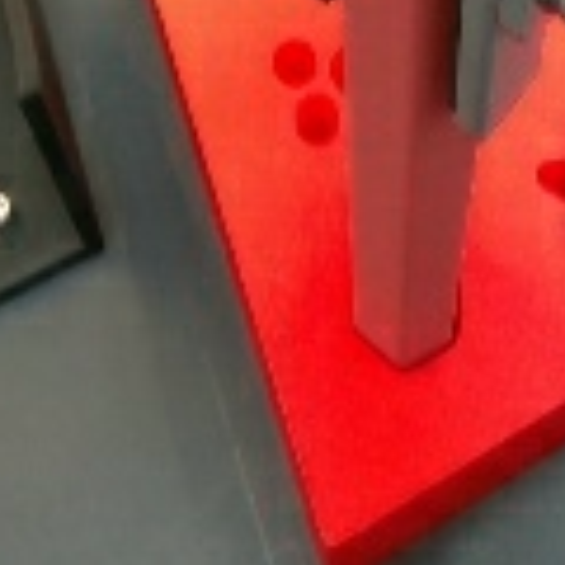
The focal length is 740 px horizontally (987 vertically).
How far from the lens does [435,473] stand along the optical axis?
206 millimetres

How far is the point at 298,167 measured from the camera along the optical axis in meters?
0.24

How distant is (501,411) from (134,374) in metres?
0.13

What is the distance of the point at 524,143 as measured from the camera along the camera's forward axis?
0.786 ft

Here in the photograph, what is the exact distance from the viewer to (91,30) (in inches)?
13.00

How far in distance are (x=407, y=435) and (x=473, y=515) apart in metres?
0.05

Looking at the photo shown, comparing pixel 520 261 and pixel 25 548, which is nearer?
pixel 520 261

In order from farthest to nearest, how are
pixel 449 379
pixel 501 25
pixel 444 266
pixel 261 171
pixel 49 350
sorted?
1. pixel 49 350
2. pixel 261 171
3. pixel 449 379
4. pixel 444 266
5. pixel 501 25

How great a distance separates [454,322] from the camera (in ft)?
0.71

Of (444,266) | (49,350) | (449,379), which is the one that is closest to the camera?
(444,266)

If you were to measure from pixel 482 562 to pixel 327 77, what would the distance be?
0.13 metres

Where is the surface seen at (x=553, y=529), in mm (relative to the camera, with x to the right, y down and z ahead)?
(91, 62, 244)

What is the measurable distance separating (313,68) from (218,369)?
0.290ft

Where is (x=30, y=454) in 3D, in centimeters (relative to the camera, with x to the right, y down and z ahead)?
(-8.4, 4.3, 26.8)

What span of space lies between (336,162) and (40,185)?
0.12m

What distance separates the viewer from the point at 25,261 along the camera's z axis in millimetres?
286

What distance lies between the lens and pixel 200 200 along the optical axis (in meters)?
0.30

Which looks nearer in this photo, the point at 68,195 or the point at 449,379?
the point at 449,379

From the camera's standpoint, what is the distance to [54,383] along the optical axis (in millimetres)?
276

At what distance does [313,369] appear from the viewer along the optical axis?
0.22 metres

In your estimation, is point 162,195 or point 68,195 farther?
point 162,195

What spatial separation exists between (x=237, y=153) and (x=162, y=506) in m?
0.09

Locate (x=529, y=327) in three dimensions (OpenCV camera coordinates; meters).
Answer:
(0.075, 0.010, 0.218)
